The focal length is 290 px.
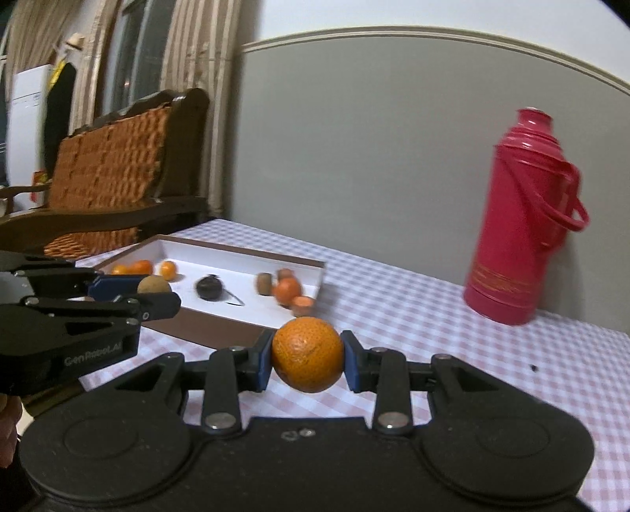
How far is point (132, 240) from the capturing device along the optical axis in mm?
730

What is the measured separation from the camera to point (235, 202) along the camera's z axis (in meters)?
0.867

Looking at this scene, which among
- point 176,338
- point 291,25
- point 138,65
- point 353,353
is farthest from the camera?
point 138,65

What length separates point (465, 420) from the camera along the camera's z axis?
5.3 centimetres

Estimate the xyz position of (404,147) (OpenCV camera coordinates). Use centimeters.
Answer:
(20.3, -26.0, 57.8)

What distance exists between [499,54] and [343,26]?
0.390 metres

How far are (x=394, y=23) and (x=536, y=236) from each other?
1.888 feet

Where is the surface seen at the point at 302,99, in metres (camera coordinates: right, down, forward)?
(-0.019, -0.427, 0.663)

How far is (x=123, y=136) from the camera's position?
0.820 m

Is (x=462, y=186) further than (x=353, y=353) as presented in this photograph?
Yes

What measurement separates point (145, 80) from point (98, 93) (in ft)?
1.876

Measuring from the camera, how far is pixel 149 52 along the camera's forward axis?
43.91 inches

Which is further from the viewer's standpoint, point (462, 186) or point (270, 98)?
point (270, 98)

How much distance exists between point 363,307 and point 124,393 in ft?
1.324

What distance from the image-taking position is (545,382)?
27.3cm

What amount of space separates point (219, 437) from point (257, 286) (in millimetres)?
387

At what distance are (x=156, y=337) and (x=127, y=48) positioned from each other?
2.170 metres

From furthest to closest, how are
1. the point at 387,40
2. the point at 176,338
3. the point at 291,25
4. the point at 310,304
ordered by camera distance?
1. the point at 291,25
2. the point at 387,40
3. the point at 310,304
4. the point at 176,338

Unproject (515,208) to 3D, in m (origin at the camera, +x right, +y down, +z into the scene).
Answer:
(0.320, -0.092, 0.371)

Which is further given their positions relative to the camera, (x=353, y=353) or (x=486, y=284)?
(x=486, y=284)

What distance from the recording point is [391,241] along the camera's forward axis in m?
0.652

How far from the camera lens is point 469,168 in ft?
1.698

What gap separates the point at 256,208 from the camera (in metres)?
0.829
